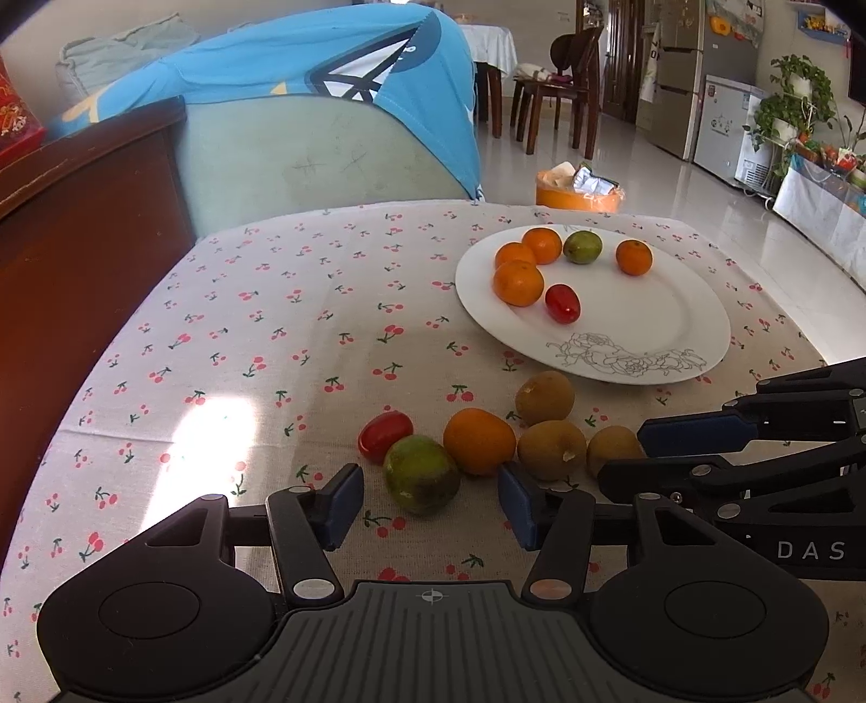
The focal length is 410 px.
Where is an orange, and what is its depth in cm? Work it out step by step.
Position in the image: (518, 282)
Edge pixels: (492, 283), (544, 283)
Size in pixels = 544 - 492 = 52 px
Real size ≈ 3.4 cm
Depth = focal length · real size / size in pixels = 410 · 3.4 / 52 = 26.8 cm
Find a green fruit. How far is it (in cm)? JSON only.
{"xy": [422, 477], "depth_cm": 15.2}
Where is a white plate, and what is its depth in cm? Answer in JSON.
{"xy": [660, 325], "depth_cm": 24.9}
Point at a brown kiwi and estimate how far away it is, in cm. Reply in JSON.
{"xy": [545, 396], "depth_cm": 18.6}
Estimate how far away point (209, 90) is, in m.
0.29
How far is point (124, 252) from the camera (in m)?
0.27
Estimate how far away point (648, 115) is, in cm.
271.6
